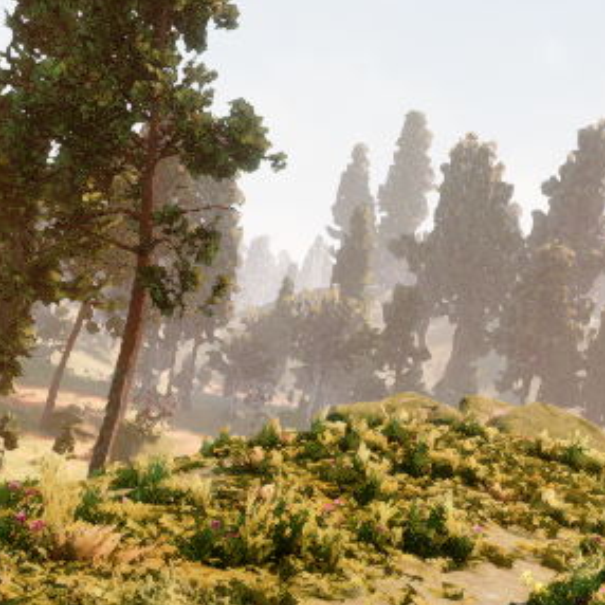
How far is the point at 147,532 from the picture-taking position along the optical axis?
4.07 meters

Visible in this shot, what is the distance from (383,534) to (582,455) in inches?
244

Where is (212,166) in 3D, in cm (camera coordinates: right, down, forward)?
(-362, -545, 3021)

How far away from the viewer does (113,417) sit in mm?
31717

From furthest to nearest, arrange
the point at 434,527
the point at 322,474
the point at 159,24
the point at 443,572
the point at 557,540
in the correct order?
the point at 159,24 → the point at 322,474 → the point at 557,540 → the point at 434,527 → the point at 443,572

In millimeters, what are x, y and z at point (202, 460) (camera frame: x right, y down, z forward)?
(-1536, 2522, 10499)

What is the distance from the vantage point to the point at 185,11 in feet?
105

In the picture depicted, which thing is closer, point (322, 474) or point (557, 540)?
point (557, 540)

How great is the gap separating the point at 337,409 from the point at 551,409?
223 inches

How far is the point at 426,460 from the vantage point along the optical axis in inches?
311

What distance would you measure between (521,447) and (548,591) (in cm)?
673

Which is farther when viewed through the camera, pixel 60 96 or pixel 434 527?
pixel 60 96

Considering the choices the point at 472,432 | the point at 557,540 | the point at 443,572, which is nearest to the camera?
the point at 443,572

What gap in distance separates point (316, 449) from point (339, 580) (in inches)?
218

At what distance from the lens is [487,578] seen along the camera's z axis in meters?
4.59

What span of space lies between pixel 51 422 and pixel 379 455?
63.5 m

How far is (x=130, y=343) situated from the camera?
31874 millimetres

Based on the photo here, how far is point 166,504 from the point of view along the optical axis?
5640 mm

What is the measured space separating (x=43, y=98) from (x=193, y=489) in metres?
29.1

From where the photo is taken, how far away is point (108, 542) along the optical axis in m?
3.27

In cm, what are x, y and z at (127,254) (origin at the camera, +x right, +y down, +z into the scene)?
(-1599, -382, 6658)

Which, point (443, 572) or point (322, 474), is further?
point (322, 474)

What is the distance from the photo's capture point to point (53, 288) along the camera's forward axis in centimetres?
3919
